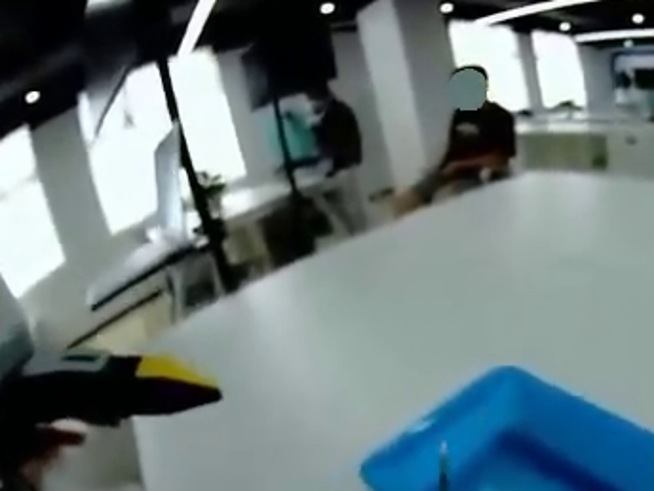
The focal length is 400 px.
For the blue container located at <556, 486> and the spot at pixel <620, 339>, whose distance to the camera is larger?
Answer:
spot at pixel <620, 339>
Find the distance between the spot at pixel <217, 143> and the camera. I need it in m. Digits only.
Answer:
3.932
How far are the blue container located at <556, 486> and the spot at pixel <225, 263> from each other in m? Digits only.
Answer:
0.887
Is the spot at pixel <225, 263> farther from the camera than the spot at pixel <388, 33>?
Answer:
no
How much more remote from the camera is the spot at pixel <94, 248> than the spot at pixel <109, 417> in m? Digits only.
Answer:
3.419
